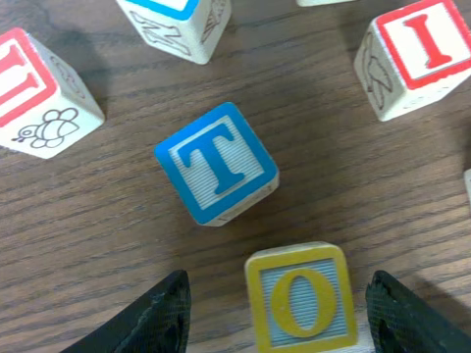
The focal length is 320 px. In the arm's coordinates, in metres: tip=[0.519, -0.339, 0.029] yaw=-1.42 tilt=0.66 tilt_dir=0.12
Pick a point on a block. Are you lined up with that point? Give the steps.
Block: at (30, 108)
Where the gripper would land, going straight down: (272, 289)
Gap right in the picture ≈ -0.079 m
Gap up in the picture ≈ 0.055 m
Picture right, in the arm's axes = (cos(yaw), sin(yaw)) = (cos(-1.42), sin(-1.42)) = (0.150, -0.989)
Picture up, in the arm's axes = (-sin(yaw), cos(yaw)) = (0.989, 0.150)
Move = gap right × picture right + gap up × picture up = -0.079 × (0.150, -0.989) + 0.055 × (0.989, 0.150) = (0.043, 0.086) m
Target = tip + move = (0.519, -0.339) + (0.043, 0.086) = (0.562, -0.253) m
Distance to move = √(0.043² + 0.086²) = 0.096 m
Lined up (within 0.02 m)? 0.096 ≥ 0.02, so no
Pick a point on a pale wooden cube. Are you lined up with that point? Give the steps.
Pale wooden cube: at (418, 55)
Where the gripper would land, going straight down: (272, 289)
Gap right in the picture ≈ 0.046 m
Gap up in the picture ≈ 0.073 m
Picture right, in the arm's axes = (cos(yaw), sin(yaw)) = (cos(-1.42), sin(-1.42)) = (0.150, -0.989)
Picture up, in the arm's axes = (-sin(yaw), cos(yaw)) = (0.989, 0.150)
Move = gap right × picture right + gap up × picture up = 0.046 × (0.150, -0.989) + 0.073 × (0.989, 0.150) = (0.079, -0.035) m
Target = tip + move = (0.519, -0.339) + (0.079, -0.035) = (0.598, -0.374) m
Distance to move = √(0.079² + (-0.035)²) = 0.086 m
Lined up (within 0.02 m)? 0.086 ≥ 0.02, so no
